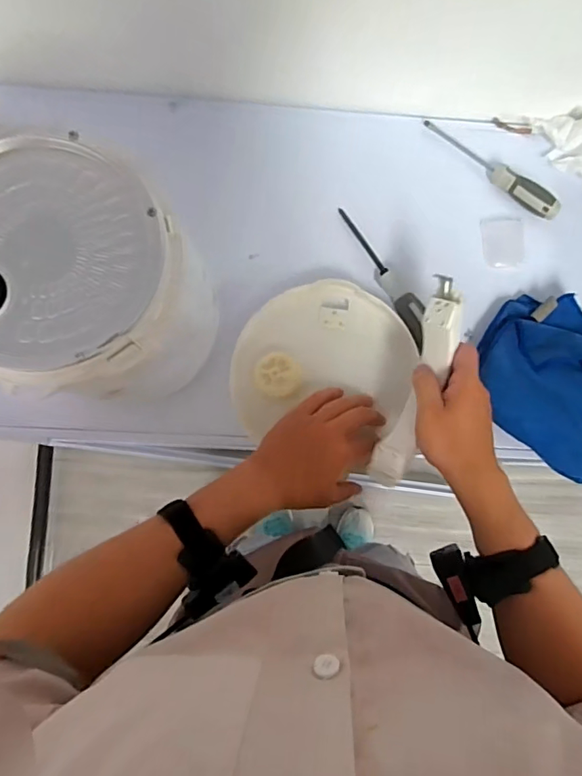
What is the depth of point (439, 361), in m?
0.471
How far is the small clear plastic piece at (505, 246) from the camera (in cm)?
61.4
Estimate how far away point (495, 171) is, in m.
0.592
